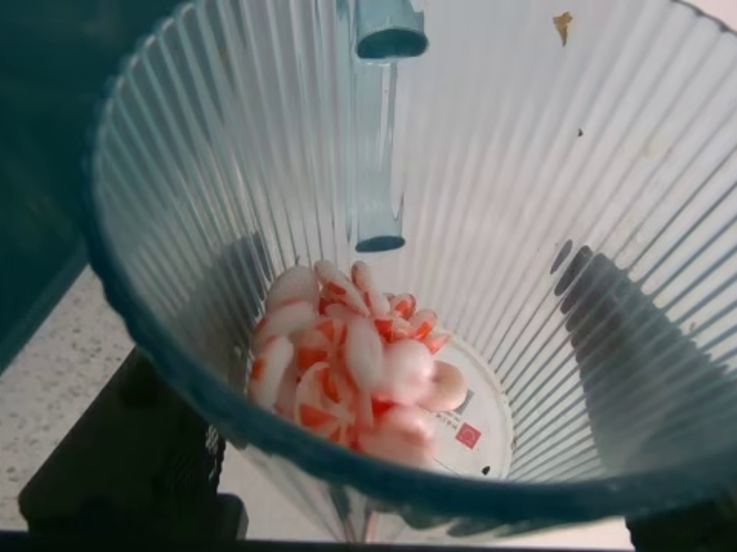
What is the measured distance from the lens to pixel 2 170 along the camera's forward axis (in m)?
0.131

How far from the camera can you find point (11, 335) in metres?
0.110

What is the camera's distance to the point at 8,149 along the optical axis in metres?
0.133

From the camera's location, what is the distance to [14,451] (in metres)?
0.200

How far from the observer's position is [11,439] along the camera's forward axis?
199 mm

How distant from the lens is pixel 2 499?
0.645 ft

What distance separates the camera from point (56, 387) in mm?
213

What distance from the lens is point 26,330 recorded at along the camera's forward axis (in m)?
0.113
